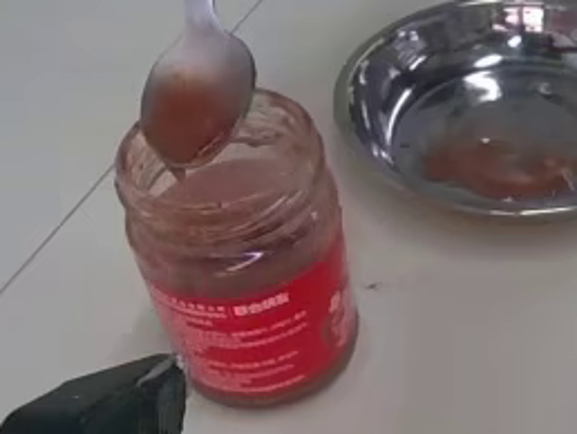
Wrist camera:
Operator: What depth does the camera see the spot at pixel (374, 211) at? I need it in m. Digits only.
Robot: 0.317
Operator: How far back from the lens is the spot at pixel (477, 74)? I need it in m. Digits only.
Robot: 0.361
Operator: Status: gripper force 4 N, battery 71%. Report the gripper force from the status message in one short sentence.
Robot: The gripper force is 4 N.
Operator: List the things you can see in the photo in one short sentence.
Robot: There is a glass jar, a spoon, a metal bowl, some reddish-brown paste and part of a black gripper on a pale surface.
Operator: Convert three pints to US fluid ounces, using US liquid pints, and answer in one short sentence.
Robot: Three US liquid pints is 48 US fluid ounces.
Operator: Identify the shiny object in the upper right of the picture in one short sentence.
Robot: It is a round metal bowl.
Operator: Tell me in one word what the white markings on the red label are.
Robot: Writing
